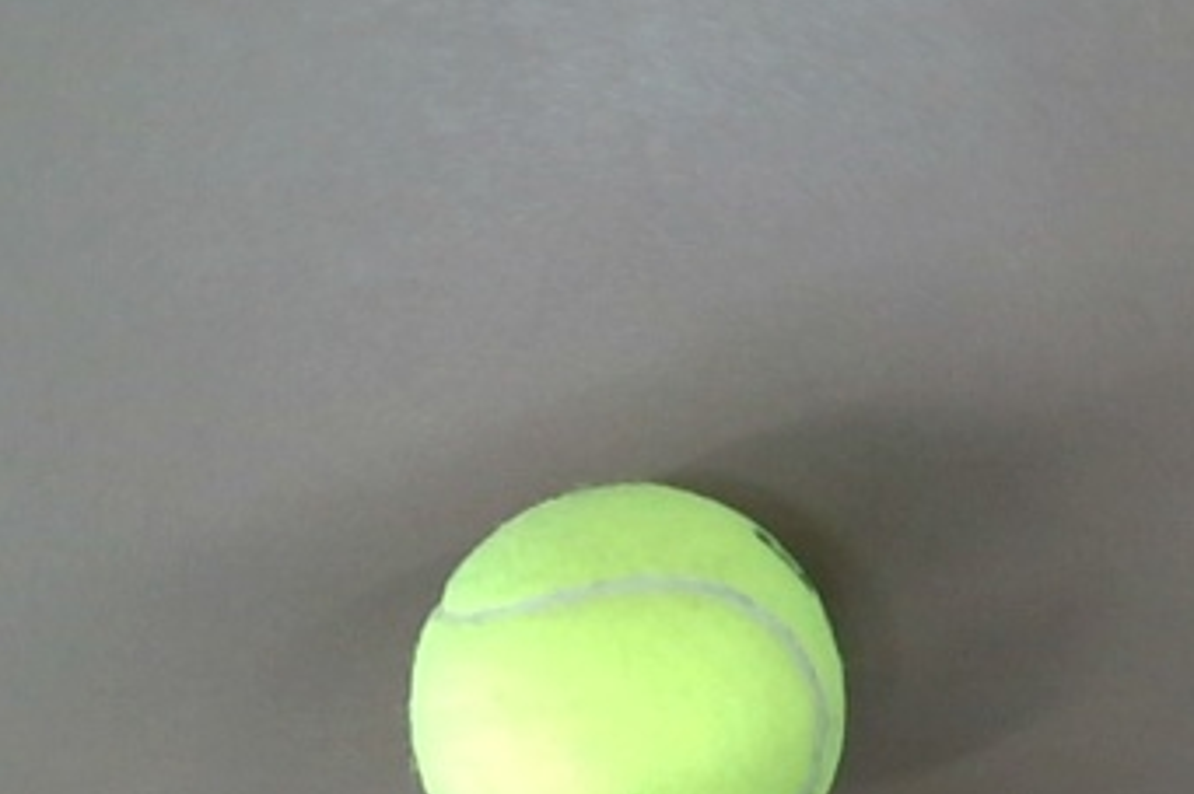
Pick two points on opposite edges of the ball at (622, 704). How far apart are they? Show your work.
True size ~ 6.3 cm
Endpoints: (407, 704), (845, 704)
Size in the image = 845 - 407 = 438 px
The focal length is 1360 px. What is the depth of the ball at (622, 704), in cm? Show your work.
Distance = focal length * true size / size in the image = 1360 * 6.3 / 438 = 19.6 cm
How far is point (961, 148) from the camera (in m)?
0.220
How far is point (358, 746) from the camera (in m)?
0.236
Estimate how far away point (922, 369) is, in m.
0.226
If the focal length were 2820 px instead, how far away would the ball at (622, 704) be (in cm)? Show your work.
Distance = focal length * true size / size in the image = 2820 * 6.3 / 438 = 40.6 cm
